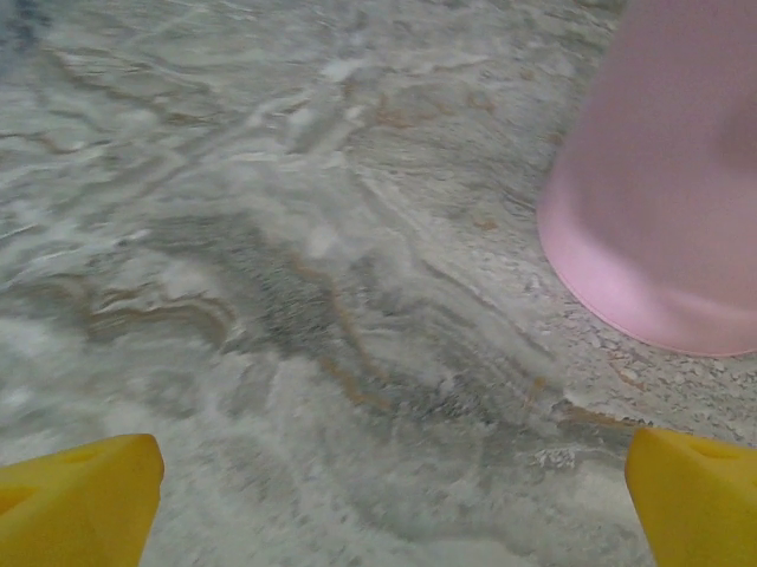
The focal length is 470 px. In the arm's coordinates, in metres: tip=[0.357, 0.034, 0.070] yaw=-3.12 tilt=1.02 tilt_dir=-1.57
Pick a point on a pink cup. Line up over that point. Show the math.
Pink cup: at (662, 176)
Where the gripper would land: (385, 497)
Gap right in the image ≈ 0.070 m
Gap up in the image ≈ 0.067 m
Image right, in the arm's axes = (cos(yaw), sin(yaw)) = (cos(-3.12), sin(-3.12)) = (-1.000, -0.022)
Image up, in the arm's axes = (-sin(yaw), cos(yaw)) = (0.022, -1.000)
Move = gap right × image right + gap up × image up = 0.070 × (-1.000, -0.022) + 0.067 × (0.022, -1.000) = (-0.069, -0.069) m
Goal = tip + move = (0.357, 0.034) + (-0.069, -0.069) = (0.288, -0.035) m
Length of the move = √((-0.069)² + (-0.069)²) = 0.098 m
Lined up before moving (within 0.02 m)? 0.098 ≥ 0.02, so no
